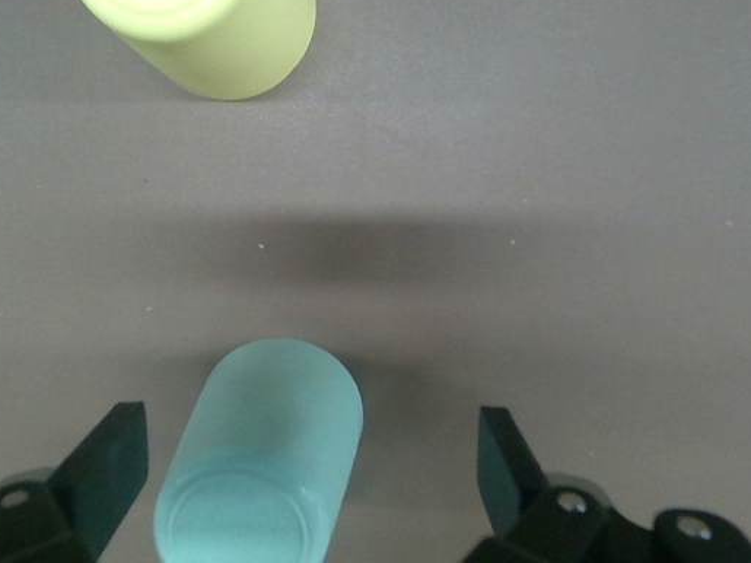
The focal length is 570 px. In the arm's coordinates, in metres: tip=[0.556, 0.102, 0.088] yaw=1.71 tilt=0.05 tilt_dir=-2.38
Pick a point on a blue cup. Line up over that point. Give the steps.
Blue cup: at (253, 490)
Spot straight below the gripper: (335, 334)
Offset right in the picture ~ -0.020 m
Offset up in the picture ~ -0.021 m
Picture right, in the arm's axes = (cos(yaw), sin(yaw)) = (cos(1.71), sin(1.71)) = (-0.139, 0.990)
Picture up, in the arm's axes = (-sin(yaw), cos(yaw)) = (-0.990, -0.139)
Move = offset right * picture right + offset up * picture up = -0.020 * (-0.139, 0.990) + (-0.021) * (-0.990, -0.139) = (0.024, -0.017) m
Target = tip + move = (0.556, 0.102) + (0.024, -0.017) = (0.580, 0.085) m
Length of the move = sqrt(0.024**2 + (-0.017)**2) = 0.029 m
Lined up to begin with (within 0.02 m)? 0.029 >= 0.02, so no
